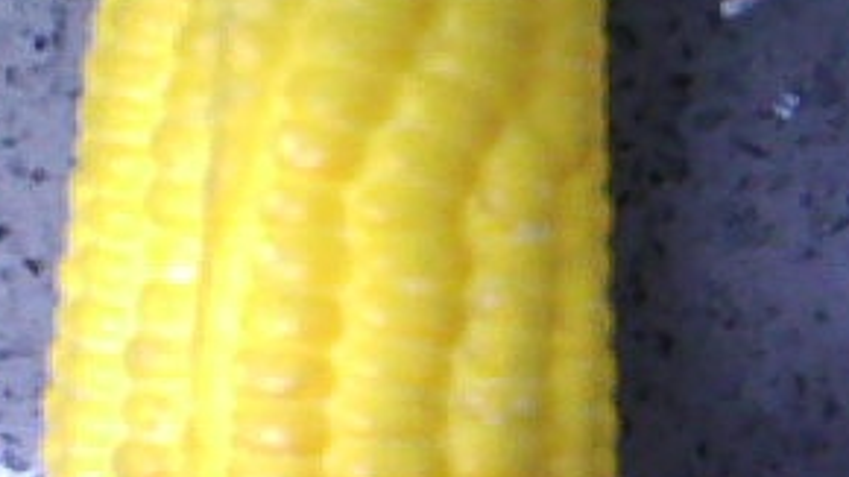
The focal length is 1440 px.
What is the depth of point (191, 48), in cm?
10.5
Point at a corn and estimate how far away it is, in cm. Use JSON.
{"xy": [332, 417], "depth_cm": 9.9}
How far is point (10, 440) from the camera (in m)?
0.15
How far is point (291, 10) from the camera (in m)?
0.10
